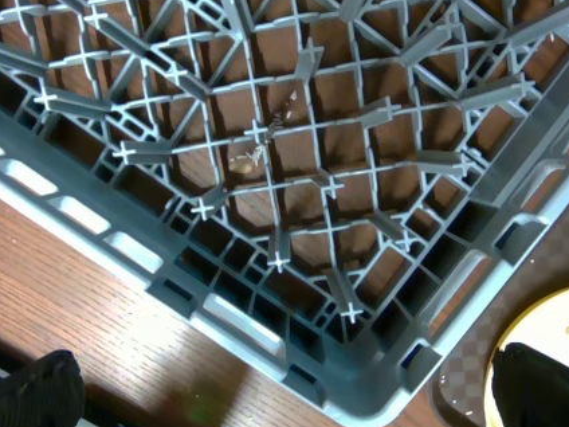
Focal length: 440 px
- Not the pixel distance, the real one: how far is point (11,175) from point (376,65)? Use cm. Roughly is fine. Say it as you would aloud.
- Twenty-five centimetres.
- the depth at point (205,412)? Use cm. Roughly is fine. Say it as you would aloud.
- Thirty-seven centimetres.
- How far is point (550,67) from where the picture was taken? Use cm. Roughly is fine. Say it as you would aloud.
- Thirty-two centimetres.
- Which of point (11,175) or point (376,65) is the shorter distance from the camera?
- Point (11,175).
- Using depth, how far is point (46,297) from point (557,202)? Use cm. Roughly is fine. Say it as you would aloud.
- Thirty-seven centimetres.
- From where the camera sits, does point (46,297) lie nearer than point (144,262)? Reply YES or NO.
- NO.
